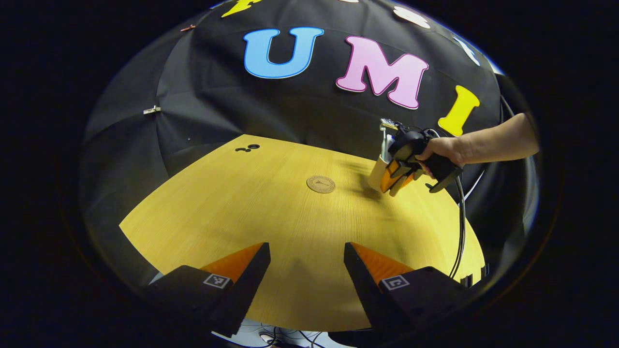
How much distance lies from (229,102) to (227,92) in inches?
2.18

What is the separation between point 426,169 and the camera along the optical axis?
0.260m

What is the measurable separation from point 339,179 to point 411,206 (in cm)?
27.7

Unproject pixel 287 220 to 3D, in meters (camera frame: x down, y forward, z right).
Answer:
(0.108, 0.329, -0.048)

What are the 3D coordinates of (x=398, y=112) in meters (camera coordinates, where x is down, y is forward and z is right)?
(-0.308, 0.521, 0.376)

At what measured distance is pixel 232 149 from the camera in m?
0.584

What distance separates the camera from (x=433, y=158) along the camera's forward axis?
0.763ft

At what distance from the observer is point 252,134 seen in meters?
0.698

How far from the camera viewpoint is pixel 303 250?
0.871 ft

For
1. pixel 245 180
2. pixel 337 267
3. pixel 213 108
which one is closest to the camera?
pixel 337 267

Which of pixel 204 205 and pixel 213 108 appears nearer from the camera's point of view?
pixel 204 205

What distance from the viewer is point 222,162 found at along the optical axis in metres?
0.485

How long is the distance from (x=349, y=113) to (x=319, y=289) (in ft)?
2.130

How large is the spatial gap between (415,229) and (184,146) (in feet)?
3.285

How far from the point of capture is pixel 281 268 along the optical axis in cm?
22.4

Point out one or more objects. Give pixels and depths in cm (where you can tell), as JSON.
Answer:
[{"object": "cup", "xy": [377, 173], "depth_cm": 43.2}, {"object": "coaster", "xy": [320, 184], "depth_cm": 47.2}, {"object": "yellow wooden table", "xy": [271, 226], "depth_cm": 30.3}, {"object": "black cable", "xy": [462, 226]}, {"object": "forearm", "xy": [498, 142]}]

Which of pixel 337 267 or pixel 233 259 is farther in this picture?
pixel 337 267

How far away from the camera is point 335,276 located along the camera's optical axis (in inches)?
8.64
